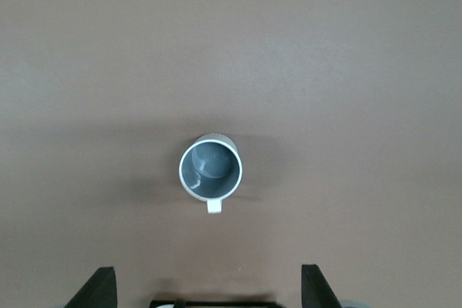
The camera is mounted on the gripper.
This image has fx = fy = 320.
Tell me the distance from the viewpoint to the cup at (x=210, y=167). (Unit: m)
=> 0.50 m
